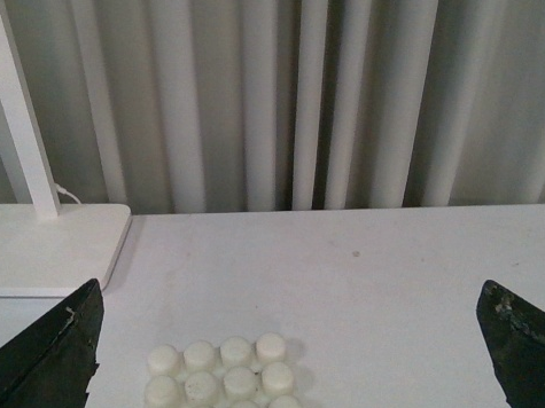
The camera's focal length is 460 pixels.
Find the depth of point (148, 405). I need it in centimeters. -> ~36.2 centimeters
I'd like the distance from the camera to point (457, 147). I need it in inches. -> ~23.4 inches
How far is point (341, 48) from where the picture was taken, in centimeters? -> ~53.4 centimeters
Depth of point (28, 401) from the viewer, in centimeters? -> ~7.0 centimeters
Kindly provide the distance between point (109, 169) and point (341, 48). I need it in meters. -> ~0.333 meters
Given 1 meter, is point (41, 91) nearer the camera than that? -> yes
